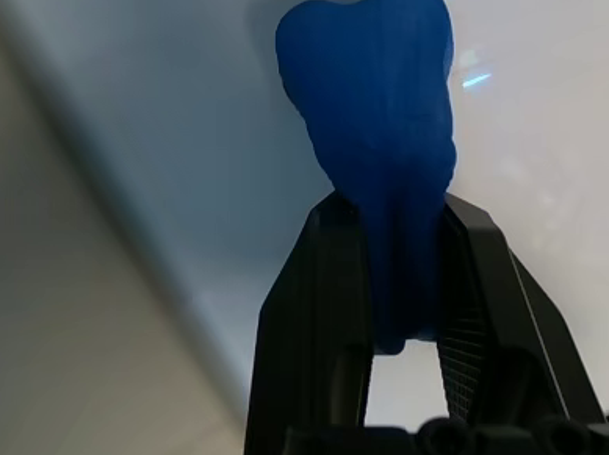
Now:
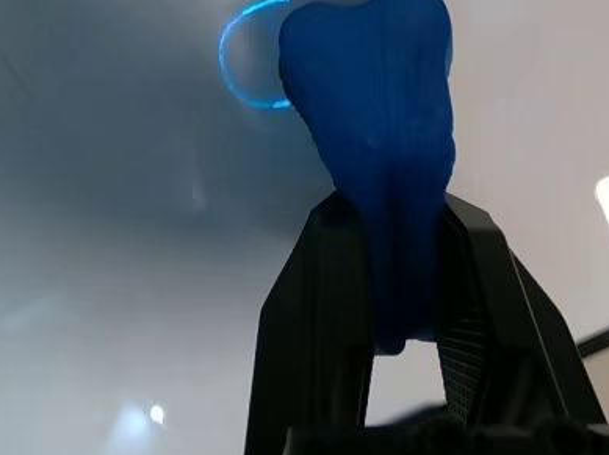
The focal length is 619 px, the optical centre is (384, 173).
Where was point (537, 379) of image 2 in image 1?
on the gripper
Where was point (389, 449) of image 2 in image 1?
on the gripper
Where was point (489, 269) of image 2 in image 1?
on the gripper
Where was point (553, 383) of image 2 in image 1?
on the gripper
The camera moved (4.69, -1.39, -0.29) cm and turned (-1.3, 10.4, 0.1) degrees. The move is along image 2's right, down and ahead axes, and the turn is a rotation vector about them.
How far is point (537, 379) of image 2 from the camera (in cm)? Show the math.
Same point in image 1: it moves with the camera, so can't triangulate
Depth by eye ≈ 8.8 cm
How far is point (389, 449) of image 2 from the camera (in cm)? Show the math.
Same point in image 1: it moves with the camera, so can't triangulate
Depth by eye ≈ 6.5 cm
